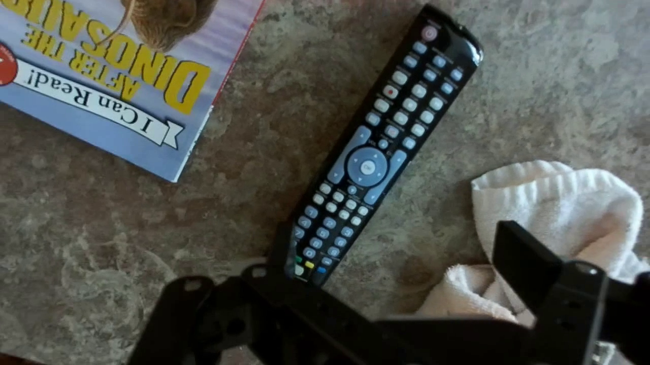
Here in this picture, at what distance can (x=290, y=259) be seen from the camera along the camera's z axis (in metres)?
0.134

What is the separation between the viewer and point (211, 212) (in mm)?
260

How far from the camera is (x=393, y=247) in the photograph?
0.285 metres

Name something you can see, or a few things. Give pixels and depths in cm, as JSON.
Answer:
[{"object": "table", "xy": [223, 212], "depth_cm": 26.1}, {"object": "remote", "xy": [367, 168], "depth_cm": 22.8}]

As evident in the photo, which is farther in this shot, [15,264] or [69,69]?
[15,264]

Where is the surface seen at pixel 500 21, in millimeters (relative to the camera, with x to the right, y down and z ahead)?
(111, -106, 239)

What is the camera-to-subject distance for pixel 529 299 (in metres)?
0.132

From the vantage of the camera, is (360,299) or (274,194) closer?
(274,194)

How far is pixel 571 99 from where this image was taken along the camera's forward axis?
0.259 m

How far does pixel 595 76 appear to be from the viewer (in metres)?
0.256

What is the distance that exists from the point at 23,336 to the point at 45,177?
12.9 centimetres

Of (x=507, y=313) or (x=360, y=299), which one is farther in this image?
(x=360, y=299)

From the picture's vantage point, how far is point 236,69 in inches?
9.09

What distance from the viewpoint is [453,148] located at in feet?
0.866

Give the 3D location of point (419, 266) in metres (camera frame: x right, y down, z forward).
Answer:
(0.072, 0.064, 0.293)

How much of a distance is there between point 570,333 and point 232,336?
8.9cm

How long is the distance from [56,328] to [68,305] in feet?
0.076

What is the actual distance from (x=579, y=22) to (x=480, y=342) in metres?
0.249
